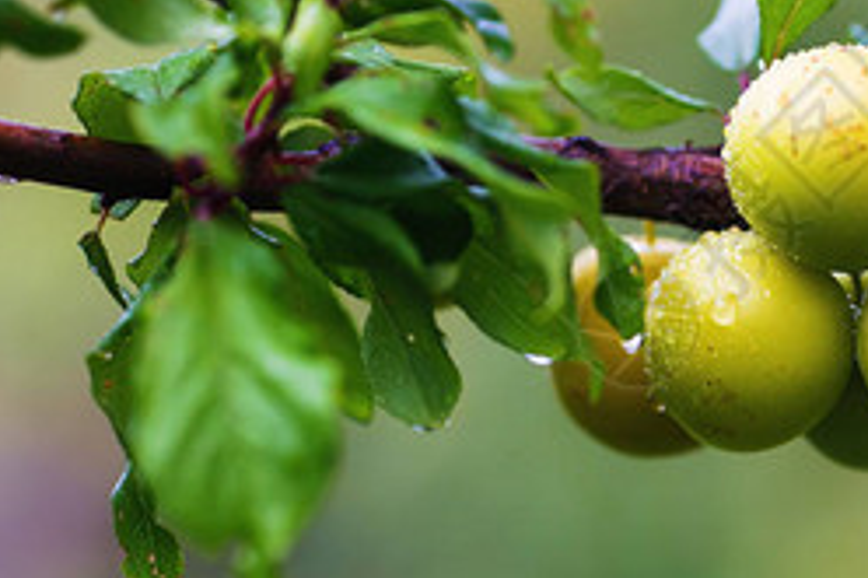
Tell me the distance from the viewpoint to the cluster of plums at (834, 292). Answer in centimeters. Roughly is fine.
32 cm
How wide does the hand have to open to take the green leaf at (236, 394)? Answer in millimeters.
22 mm
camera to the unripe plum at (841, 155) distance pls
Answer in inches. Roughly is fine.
12 in
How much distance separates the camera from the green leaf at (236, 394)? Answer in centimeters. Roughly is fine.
25 cm
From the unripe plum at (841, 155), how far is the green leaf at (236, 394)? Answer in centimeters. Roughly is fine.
9 cm
